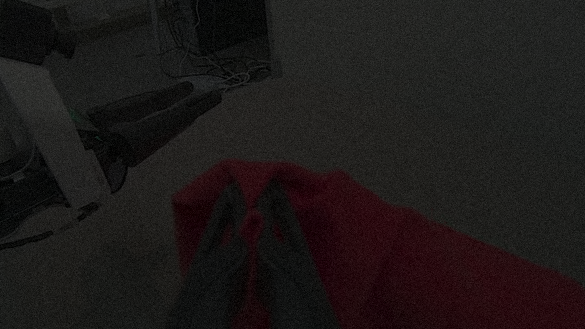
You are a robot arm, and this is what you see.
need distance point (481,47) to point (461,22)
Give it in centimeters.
5.6
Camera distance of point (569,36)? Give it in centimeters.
63.6
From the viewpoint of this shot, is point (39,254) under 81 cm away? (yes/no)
Yes.
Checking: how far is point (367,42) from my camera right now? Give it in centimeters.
91.5
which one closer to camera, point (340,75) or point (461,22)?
point (461,22)
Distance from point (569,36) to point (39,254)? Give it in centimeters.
77.2
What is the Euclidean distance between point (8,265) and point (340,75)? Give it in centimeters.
81.0
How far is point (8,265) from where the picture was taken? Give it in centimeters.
39.4
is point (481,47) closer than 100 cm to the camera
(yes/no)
Yes.
